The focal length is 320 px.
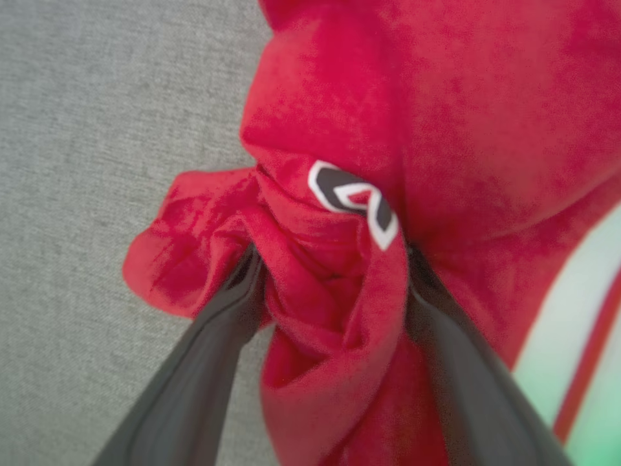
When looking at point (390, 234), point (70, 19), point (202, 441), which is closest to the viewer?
point (202, 441)

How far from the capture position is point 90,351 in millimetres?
116

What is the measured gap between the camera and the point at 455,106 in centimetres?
8.8

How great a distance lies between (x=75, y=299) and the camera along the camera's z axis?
114 mm

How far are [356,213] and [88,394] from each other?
0.119 metres

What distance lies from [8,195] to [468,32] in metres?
0.159

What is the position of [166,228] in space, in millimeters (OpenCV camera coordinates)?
(-44, -2, 99)

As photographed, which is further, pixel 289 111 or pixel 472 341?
pixel 289 111

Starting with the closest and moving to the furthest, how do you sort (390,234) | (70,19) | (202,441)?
(202,441), (390,234), (70,19)

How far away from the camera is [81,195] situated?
0.108 meters

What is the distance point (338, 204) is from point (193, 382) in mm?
53

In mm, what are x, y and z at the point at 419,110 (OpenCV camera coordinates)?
(31, -35, 88)

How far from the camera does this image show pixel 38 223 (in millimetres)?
112

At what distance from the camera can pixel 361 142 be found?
0.088 meters

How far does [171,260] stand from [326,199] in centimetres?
5.2

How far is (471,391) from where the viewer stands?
61mm

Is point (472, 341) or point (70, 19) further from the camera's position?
point (70, 19)

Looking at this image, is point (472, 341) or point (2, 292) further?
point (2, 292)

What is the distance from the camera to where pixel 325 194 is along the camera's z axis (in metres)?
0.084

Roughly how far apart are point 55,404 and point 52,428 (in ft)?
0.034

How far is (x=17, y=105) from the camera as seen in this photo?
0.109 metres

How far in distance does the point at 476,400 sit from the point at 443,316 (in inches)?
0.78

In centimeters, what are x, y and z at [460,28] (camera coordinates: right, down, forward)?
(4.2, -5.7, 8.4)
